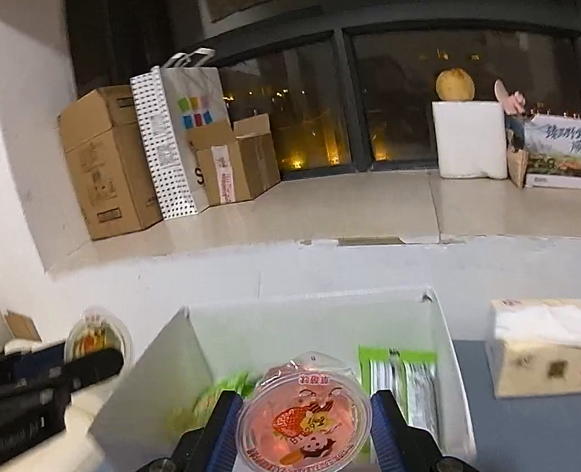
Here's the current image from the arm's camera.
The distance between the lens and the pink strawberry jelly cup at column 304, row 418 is 0.099 metres.
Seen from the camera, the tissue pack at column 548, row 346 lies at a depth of 0.264 metres.
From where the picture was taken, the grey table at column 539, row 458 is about 0.217 metres away.
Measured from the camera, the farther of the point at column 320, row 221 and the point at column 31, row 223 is the point at column 31, row 223.
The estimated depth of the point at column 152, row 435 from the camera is 0.291 metres.
